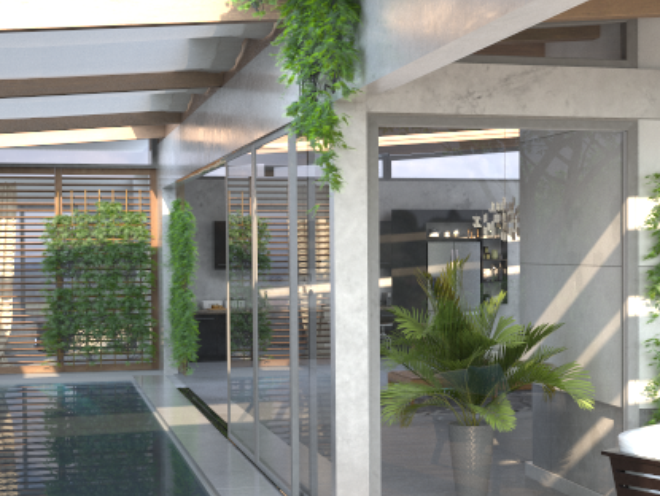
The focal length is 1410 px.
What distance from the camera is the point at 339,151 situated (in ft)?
28.5

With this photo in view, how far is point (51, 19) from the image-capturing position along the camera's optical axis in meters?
9.63

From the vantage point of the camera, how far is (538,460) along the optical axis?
9.00 meters

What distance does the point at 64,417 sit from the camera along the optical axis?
642 inches

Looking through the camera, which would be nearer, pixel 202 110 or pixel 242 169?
pixel 242 169

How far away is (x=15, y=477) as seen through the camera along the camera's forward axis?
1203 centimetres

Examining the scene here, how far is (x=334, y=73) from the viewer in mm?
8065

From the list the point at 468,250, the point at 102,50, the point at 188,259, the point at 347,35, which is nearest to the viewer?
the point at 347,35

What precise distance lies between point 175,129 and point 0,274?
4.80 m

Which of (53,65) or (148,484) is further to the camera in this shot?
(53,65)

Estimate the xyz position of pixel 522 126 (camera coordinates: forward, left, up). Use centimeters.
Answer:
(894, -123, 78)

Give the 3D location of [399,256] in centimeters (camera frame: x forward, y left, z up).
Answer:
(882, -44, -6)

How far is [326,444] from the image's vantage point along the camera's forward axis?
373 inches

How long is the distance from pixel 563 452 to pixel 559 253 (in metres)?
1.29

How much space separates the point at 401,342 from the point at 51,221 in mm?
13401

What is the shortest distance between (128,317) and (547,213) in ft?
44.2

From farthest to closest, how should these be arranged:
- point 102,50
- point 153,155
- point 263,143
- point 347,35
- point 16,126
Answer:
point 153,155 > point 16,126 > point 102,50 > point 263,143 > point 347,35

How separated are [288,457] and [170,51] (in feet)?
13.2

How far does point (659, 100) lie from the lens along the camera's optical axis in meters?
9.11

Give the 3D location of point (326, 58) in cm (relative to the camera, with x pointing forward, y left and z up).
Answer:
(786, 1, 105)

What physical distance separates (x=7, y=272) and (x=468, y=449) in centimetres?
1445

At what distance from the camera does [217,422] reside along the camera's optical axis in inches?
594
